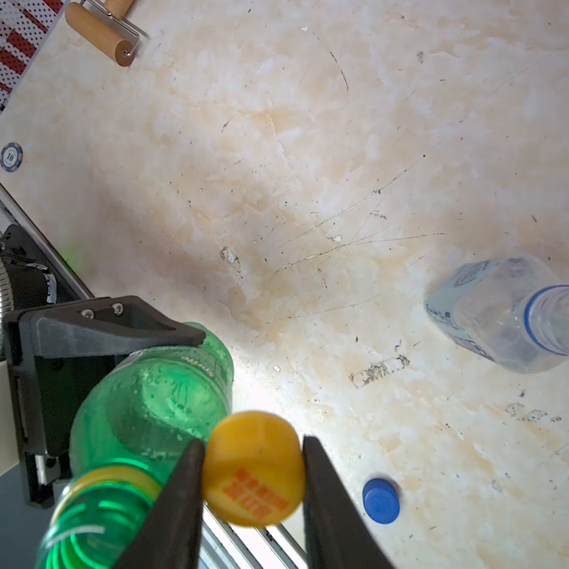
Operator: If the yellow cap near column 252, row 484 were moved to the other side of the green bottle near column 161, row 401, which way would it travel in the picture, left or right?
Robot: left
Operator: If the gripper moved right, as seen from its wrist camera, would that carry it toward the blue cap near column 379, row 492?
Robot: yes
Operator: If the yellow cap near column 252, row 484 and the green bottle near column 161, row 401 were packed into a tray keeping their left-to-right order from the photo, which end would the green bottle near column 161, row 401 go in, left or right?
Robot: left
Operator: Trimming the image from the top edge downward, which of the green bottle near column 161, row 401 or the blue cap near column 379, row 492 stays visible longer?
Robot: the blue cap
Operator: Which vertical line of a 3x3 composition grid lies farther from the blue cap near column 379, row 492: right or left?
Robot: left
